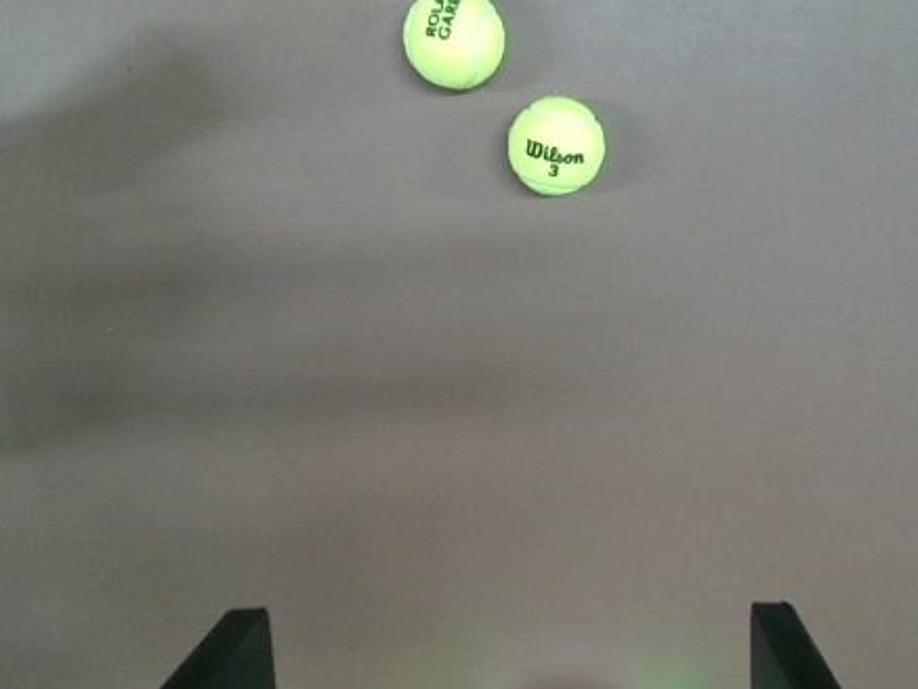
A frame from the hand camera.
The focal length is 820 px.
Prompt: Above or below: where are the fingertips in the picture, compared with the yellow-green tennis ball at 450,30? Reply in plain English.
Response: In the picture, the fingertips are below the yellow-green tennis ball at 450,30.

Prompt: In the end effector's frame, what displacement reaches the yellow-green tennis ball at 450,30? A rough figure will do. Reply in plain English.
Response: 6 centimeters to the left, 21 centimeters up and 39 centimeters forward to reach the yellow-green tennis ball at 450,30.

